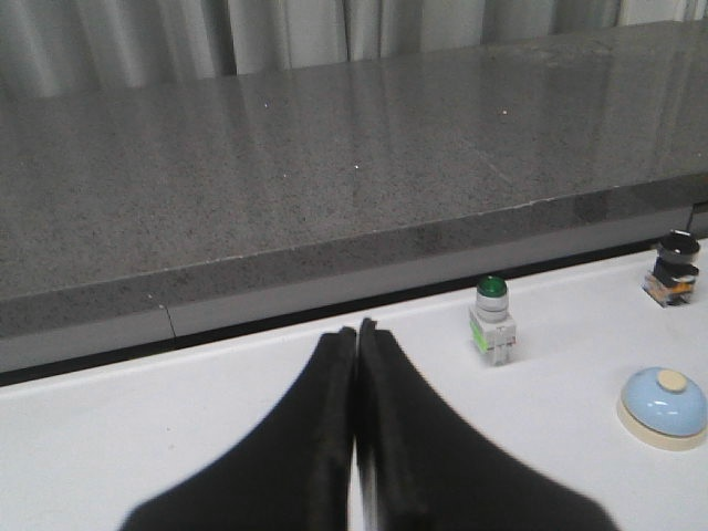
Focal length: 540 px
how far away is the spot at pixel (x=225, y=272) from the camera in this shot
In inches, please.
roughly 19.9 inches
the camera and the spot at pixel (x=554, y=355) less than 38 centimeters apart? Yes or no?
no
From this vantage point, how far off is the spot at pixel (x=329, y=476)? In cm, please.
roughly 6.9 centimeters
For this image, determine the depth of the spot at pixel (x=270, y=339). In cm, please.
roughly 54.6 centimeters
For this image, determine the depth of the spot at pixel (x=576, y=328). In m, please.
roughly 0.528 meters
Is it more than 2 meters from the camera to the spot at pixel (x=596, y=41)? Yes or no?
no
